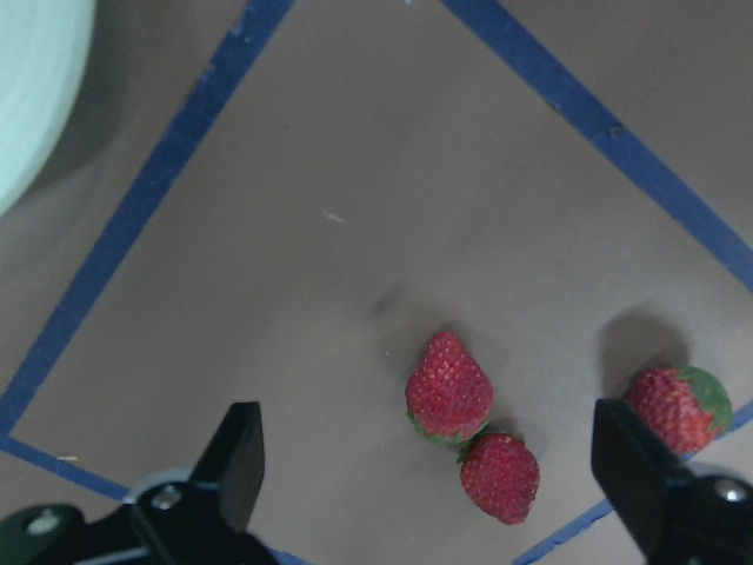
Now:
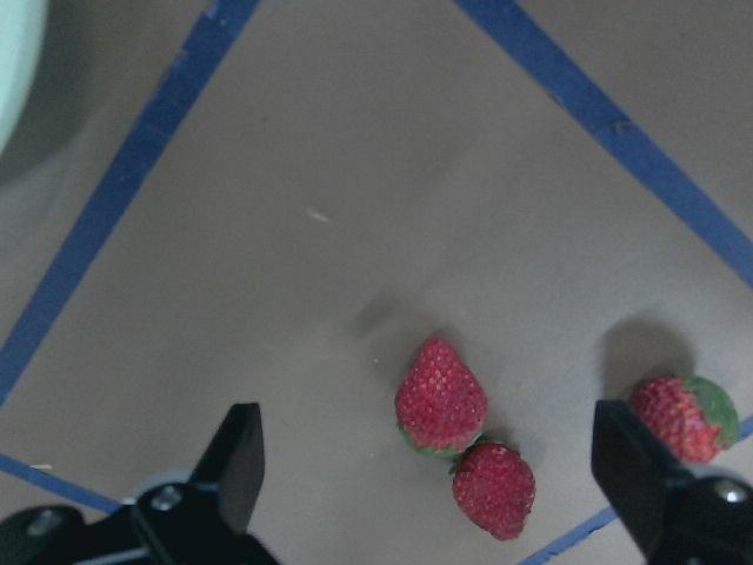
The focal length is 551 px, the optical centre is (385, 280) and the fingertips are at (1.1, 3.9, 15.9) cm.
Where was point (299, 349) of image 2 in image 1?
[313, 343]
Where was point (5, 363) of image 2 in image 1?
[36, 358]
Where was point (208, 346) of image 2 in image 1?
[225, 342]
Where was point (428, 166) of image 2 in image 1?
[436, 170]
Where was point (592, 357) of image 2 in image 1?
[592, 349]
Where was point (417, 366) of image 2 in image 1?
[426, 357]
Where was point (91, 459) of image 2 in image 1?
[114, 451]
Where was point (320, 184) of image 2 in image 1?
[336, 187]
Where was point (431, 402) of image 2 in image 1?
[439, 390]
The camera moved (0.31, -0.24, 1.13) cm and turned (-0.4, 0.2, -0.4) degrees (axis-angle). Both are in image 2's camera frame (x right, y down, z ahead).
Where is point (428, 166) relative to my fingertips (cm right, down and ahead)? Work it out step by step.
Same point in image 1: (436, 170)
Lens distortion: small
Without the rotation = (436, 170) rotated by (0.4, -0.2, 0.4) degrees = (435, 166)
Disparity in x = 435 - 428 = 7 px, too small to triangulate
Estimated depth ≈ 15.8 cm
Right of the camera = (x - centre x) × depth / focal length = (428 - 385) × 15.8 / 551 = 1.2 cm
Down from the camera = (y - centre y) × depth / focal length = (166 - 280) × 15.8 / 551 = -3.3 cm
Offset = (right, down, depth) - fingertips = (1.2, -3.3, 15.8) - (1.1, 3.9, 15.9) = (0.1, -7.2, -0.1) cm
If I closed now, would that point be between the fingertips? no
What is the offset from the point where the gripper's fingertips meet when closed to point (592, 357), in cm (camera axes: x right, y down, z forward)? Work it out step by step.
Same point in image 1: (592, 349)
Lens distortion: small
Without the rotation = (592, 349) rotated by (0.4, -0.2, 0.4) degrees = (589, 346)
Disparity in y = 346 - 357 = -11 px
Pixels from centre = 346 - 280 = 66 px
Depth = (focal length × move down - pixels from centre × move ahead) / disparity = (551 × (-0.24) - 66 × 1.13) / (-11) = (-132.24 - 74.58) / (-11) = -206.82 / (-11) = 18.8 cm
Right of the camera = (x - centre x) × depth / focal length = (592 - 385) × 18.8 / 551 = 7.1 cm
Down from the camera = (y - centre y) × depth / focal length = (357 - 280) × 18.8 / 551 = 2.6 cm
Offset = (right, down, depth) - fingertips = (7.1, 2.6, 18.8) - (1.1, 3.9, 15.9) = (6.0, -1.3, 2.9) cm
If I closed now, would that point be between the fingertips? no
